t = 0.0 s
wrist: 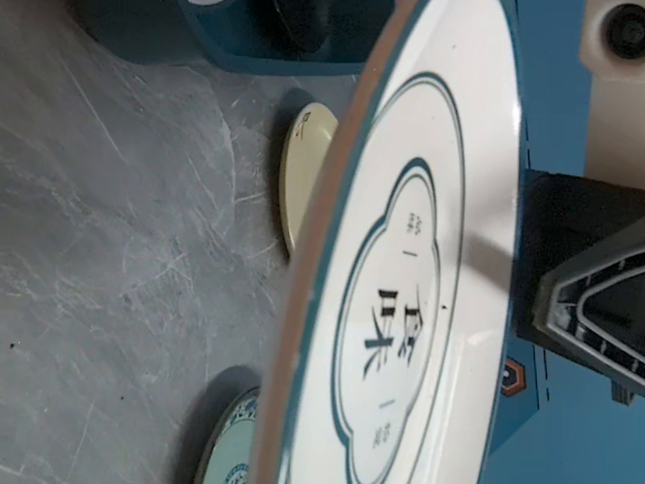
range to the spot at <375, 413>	143 mm
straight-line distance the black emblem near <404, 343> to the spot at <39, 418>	185 mm
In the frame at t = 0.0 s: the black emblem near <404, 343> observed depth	158 mm
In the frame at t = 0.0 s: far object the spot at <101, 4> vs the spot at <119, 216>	the spot at <119, 216>
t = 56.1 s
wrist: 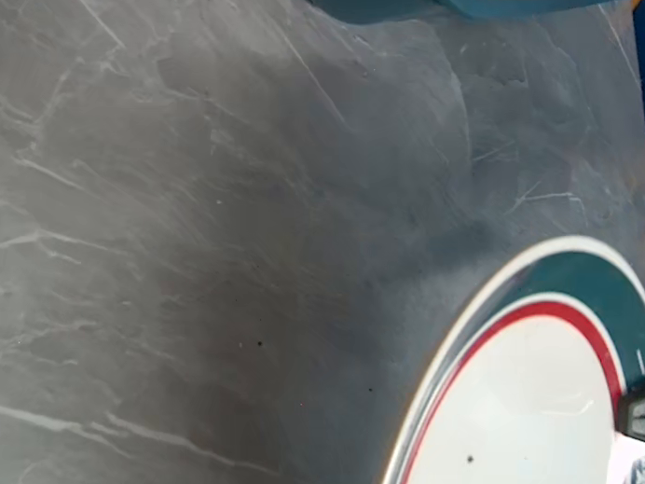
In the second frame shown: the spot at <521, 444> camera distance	232 mm
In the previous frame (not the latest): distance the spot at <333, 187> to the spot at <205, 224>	313 mm
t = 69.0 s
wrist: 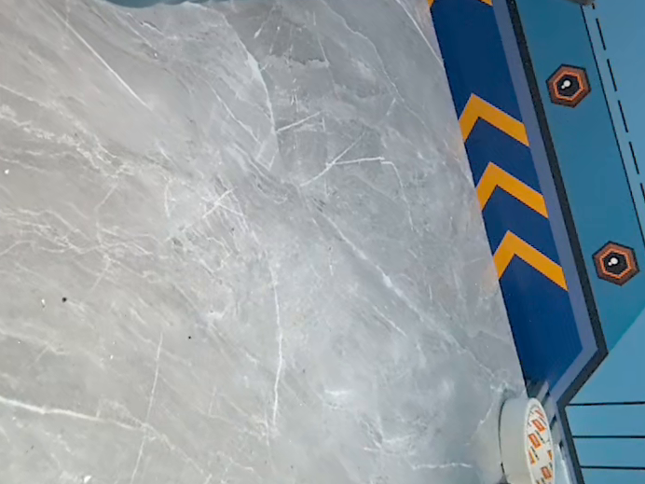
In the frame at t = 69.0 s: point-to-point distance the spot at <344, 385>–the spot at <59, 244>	228 mm
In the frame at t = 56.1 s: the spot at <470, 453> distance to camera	210 mm
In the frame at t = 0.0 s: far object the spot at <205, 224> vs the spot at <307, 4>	the spot at <307, 4>
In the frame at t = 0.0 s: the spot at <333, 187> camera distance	85 mm
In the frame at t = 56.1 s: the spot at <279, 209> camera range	262 mm
